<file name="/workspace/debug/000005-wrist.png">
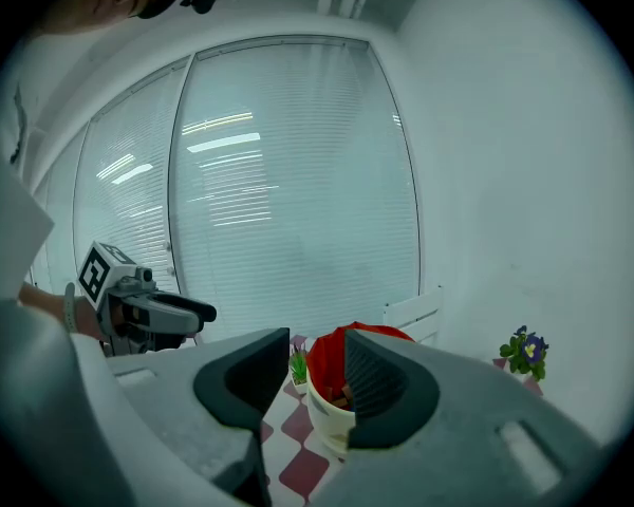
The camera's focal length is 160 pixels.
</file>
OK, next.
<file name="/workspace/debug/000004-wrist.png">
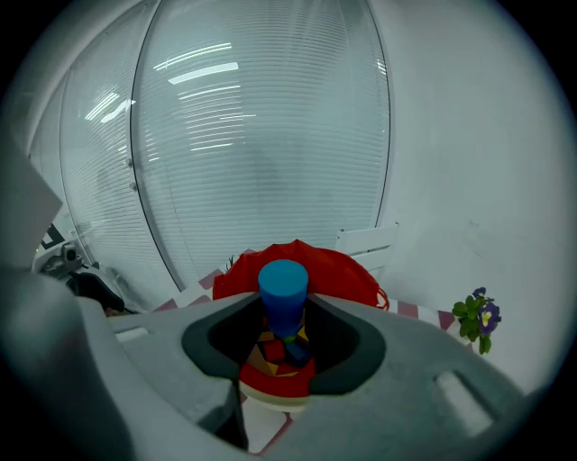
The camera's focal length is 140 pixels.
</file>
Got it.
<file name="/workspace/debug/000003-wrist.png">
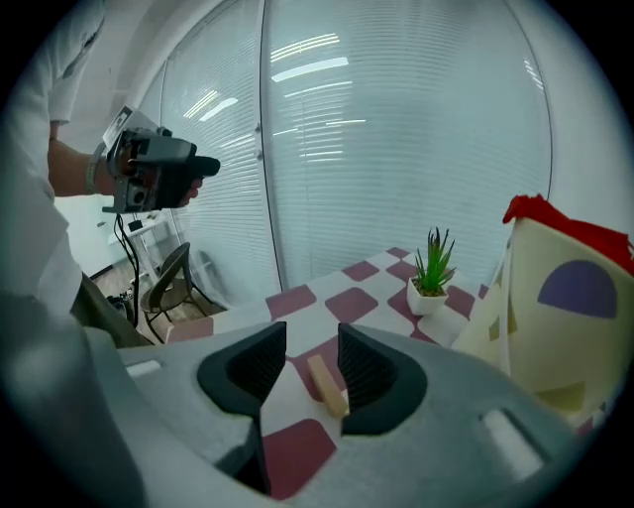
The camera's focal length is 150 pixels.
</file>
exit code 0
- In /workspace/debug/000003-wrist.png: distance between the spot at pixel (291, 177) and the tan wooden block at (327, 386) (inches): 22.8
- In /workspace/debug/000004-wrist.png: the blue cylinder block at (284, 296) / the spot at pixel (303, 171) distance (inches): 19.2
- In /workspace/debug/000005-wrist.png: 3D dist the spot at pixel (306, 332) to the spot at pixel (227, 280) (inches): 15.6
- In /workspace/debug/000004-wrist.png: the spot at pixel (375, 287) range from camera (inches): 5.0
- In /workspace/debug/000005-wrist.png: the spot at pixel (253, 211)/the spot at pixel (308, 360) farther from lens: spot at pixel (253, 211)
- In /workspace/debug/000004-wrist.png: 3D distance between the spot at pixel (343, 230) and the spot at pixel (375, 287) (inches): 16.1
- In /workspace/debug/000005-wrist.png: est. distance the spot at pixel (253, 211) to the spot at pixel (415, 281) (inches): 31.4
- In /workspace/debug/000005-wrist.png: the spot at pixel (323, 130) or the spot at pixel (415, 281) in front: spot at pixel (323, 130)
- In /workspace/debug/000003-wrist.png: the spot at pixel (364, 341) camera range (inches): 3.1
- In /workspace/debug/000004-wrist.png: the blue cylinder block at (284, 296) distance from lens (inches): 3.0
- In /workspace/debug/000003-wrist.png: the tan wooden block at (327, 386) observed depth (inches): 4.4
